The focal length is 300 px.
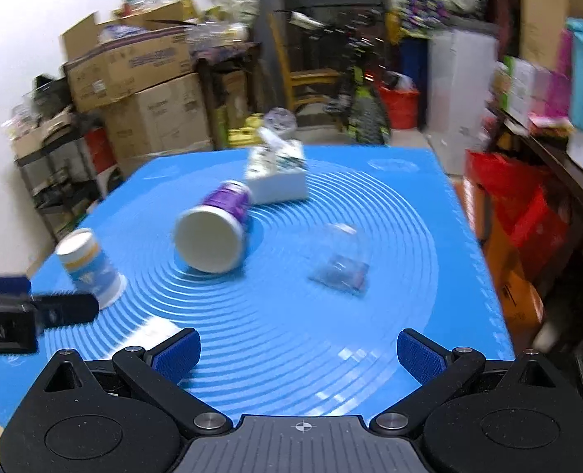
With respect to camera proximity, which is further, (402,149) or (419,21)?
(419,21)

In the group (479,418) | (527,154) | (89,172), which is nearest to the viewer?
(479,418)

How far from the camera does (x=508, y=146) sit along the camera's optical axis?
1005mm

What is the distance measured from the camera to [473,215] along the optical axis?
1.970 ft

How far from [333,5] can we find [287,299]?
3.134 meters

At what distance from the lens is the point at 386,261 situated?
1.105 feet

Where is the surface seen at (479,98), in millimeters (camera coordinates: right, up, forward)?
(847, 651, 1125)

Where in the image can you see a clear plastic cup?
(342,262)

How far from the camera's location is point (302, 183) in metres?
0.448

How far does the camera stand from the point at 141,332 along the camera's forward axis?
0.952 feet

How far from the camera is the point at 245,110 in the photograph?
179.7 centimetres

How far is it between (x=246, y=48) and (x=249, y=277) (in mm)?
1683

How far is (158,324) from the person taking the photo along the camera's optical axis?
0.969 ft

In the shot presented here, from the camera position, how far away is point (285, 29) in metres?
2.116

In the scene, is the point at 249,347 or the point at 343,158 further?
the point at 343,158

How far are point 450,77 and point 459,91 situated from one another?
97 mm

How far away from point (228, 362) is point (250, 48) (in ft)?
6.150

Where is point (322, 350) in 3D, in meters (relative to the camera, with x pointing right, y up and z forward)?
(0.026, -0.098, 0.254)
